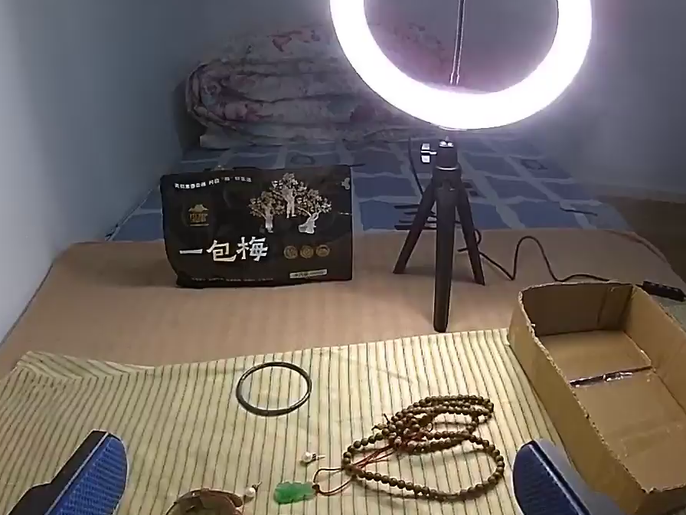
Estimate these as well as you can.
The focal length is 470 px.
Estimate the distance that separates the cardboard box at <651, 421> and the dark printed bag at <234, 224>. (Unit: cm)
I'd say 51.1 cm.
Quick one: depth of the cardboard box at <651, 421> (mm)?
It's roughly 354 mm from the lens.
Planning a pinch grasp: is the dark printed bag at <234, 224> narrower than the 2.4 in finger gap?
No.
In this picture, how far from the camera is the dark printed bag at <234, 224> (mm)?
Depth: 566 mm.
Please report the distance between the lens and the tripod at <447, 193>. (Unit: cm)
About 48.7 cm from the camera.
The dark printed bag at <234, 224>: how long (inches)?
About 9.2 in, I think.
